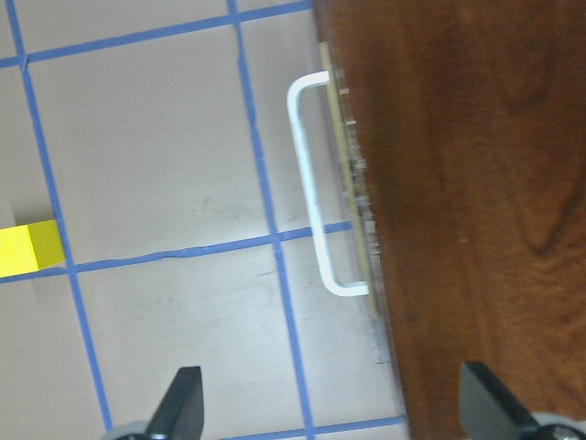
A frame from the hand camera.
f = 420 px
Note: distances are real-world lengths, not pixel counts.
d(pixel column 238, row 110, pixel column 259, row 360): 28.6 centimeters.
which nearer pixel column 238, row 110 vs pixel column 549, row 405: Pixel column 549, row 405.
pixel column 531, row 137–pixel column 255, row 41 distance: 30.6 centimeters.
pixel column 259, row 360 depth from viewpoint: 49.6 centimeters.
farther target (pixel column 434, row 240, pixel column 209, row 407): Pixel column 209, row 407.
pixel column 255, row 41 distance to camera: 45.3 centimeters.
pixel column 531, row 137 depth (from camera): 25.1 centimeters.
